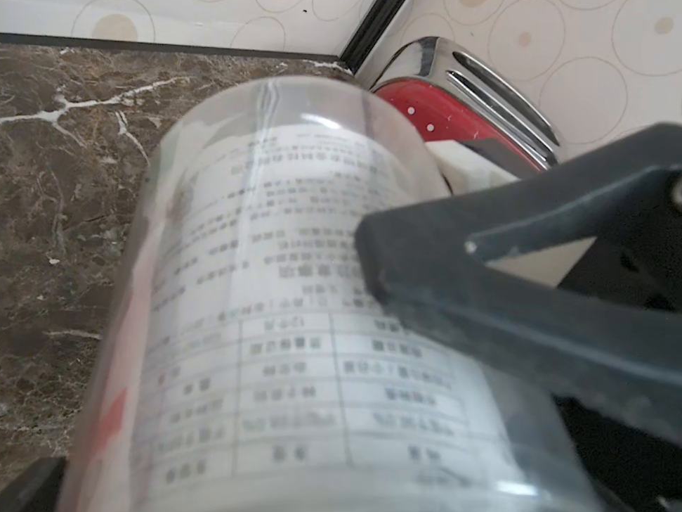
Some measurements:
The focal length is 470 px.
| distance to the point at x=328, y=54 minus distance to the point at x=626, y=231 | 71.8 cm |
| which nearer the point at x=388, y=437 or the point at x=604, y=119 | the point at x=388, y=437 |
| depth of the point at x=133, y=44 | 54.3 cm |
